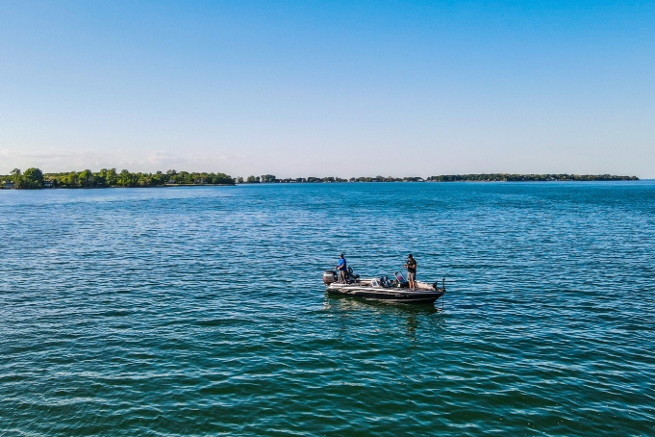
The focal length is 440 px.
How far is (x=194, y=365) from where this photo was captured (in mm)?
20845

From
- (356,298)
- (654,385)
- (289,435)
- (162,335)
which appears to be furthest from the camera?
(356,298)

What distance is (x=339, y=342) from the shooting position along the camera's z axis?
24133 millimetres

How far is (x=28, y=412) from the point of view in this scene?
16987 millimetres

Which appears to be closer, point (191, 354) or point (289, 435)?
point (289, 435)

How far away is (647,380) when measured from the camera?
19.3 meters

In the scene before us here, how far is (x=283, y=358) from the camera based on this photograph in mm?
21759

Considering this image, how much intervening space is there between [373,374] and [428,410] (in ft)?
11.4

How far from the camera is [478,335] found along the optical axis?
81.3ft

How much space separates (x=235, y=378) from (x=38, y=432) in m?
7.28

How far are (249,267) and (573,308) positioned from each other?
2827 cm

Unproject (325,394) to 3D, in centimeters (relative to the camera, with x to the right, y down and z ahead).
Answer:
(-8, 736, 1841)

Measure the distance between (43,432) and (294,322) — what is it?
14.0m

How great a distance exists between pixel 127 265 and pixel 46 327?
18884mm

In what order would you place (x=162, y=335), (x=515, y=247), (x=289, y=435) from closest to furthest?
(x=289, y=435), (x=162, y=335), (x=515, y=247)

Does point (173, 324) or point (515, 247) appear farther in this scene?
point (515, 247)

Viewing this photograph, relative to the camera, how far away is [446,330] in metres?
26.0

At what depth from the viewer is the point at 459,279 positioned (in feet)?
125

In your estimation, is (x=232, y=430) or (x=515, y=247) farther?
(x=515, y=247)

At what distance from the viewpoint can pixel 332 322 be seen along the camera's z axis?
27476mm

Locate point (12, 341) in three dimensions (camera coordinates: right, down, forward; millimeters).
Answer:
(-16987, 6634, 23824)

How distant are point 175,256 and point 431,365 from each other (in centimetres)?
3584

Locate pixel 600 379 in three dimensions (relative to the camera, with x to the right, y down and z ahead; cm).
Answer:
(1207, 713, 1935)
